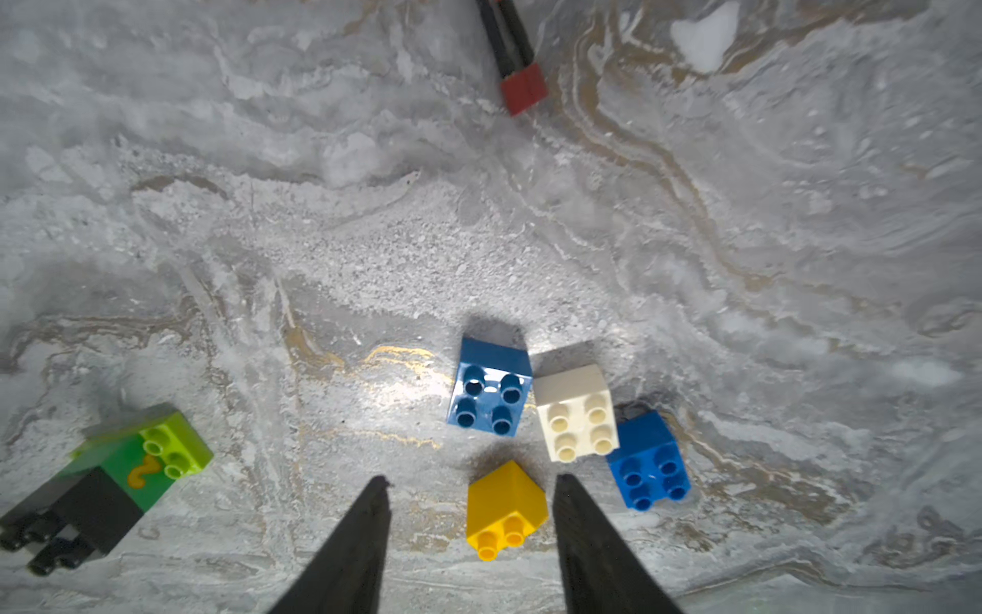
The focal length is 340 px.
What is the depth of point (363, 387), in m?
0.172
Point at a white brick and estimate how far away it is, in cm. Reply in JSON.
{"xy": [576, 413], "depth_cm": 15.0}
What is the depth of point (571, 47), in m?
0.120
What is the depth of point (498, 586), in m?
0.228
